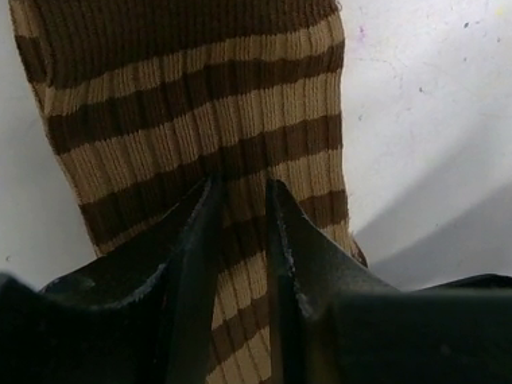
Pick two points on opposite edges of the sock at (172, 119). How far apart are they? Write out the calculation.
True size ≈ 7.8 cm
Opposite edges: (51, 144), (338, 87)
Size in the image = √((338 - 51)² + (144 - 87)²) = 293 px
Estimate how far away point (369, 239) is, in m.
0.205
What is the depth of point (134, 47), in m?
0.120
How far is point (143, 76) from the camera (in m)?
0.125
